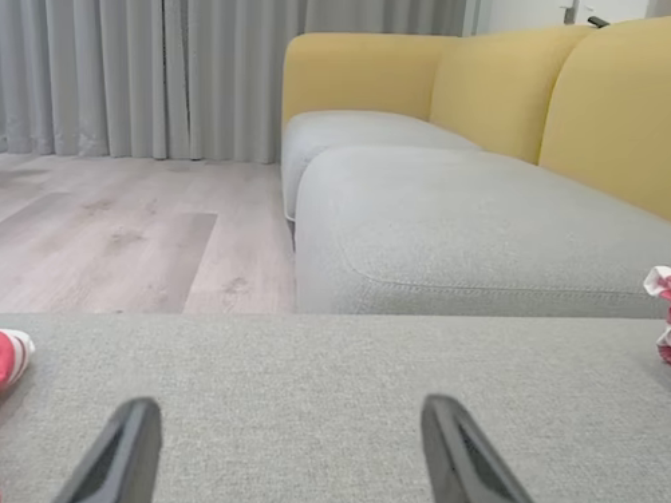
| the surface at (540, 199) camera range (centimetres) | 106 |
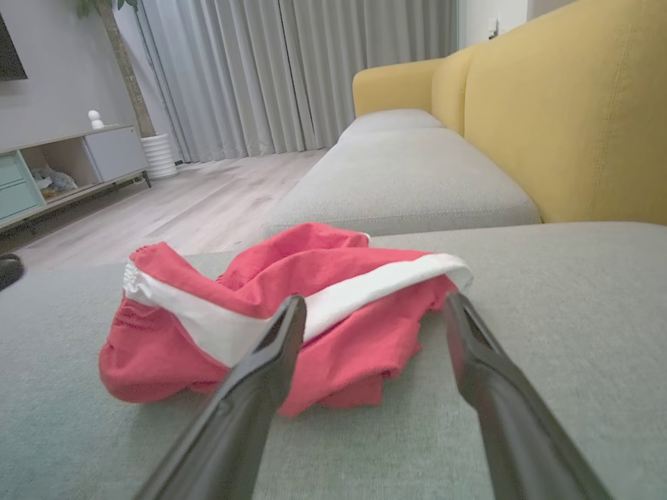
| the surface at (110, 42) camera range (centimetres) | 327 |
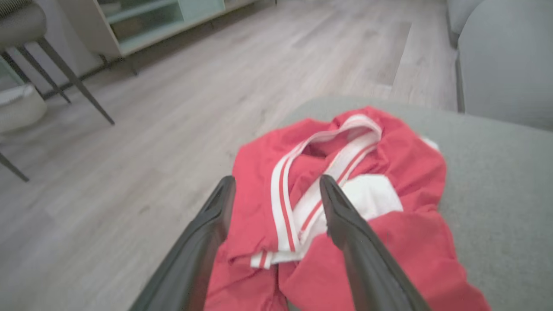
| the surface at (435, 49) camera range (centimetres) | 134 |
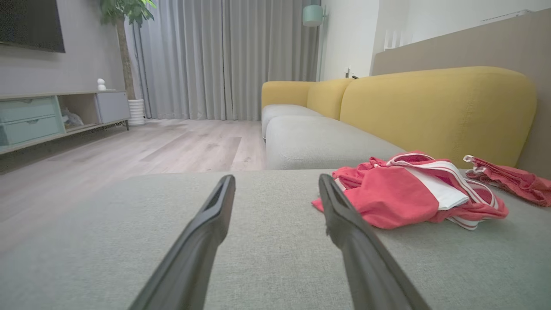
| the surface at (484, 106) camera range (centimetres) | 66 |
